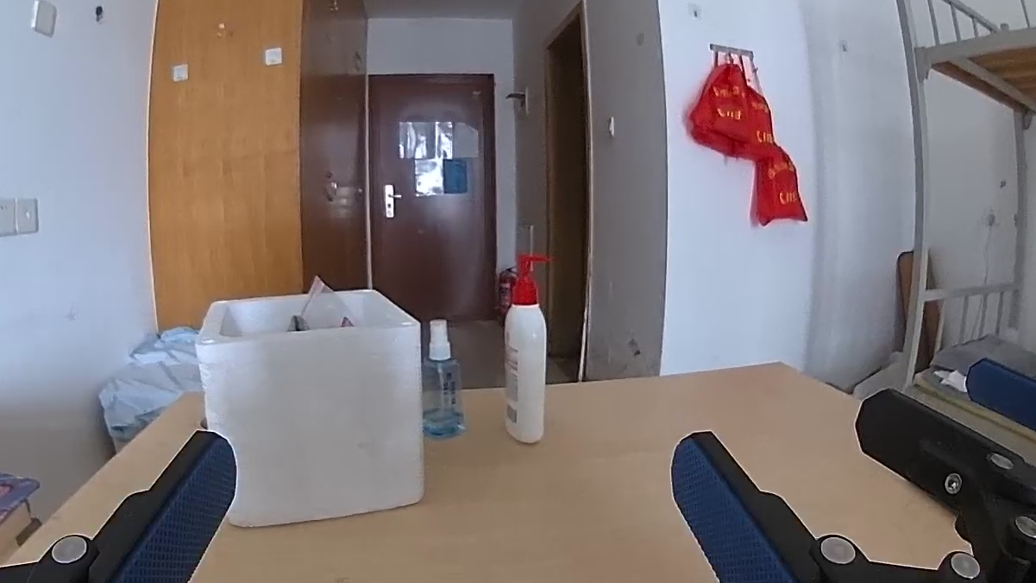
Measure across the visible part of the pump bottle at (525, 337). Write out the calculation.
Actual size ≈ 20.0 cm
Opposite edges: (525, 254), (525, 443)
Apparent size = 443 − 254 = 189 px
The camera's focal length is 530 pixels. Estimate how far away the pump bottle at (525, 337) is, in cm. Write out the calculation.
Distance = focal length × actual size / apparent size = 530 × 20.0 / 189 = 56.1 cm
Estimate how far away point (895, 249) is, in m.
1.84
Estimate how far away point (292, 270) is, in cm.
178.4
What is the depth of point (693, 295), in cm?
178.8
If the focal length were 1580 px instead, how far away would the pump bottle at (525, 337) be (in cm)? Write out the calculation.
Distance = focal length × actual size / apparent size = 1580 × 20.0 / 189 = 167.2 cm
